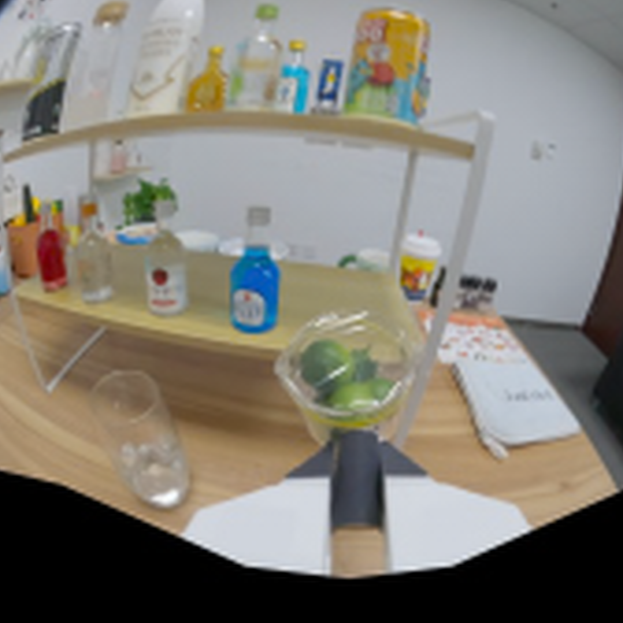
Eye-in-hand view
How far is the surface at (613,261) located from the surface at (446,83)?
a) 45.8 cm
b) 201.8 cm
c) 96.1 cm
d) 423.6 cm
b
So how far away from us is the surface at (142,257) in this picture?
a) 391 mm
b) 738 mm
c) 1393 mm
a
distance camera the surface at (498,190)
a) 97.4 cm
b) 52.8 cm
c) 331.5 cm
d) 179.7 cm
d
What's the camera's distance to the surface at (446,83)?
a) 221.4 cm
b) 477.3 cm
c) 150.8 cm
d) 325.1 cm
c
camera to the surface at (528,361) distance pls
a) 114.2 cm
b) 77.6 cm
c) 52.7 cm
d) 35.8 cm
c
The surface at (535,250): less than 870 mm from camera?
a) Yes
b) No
b
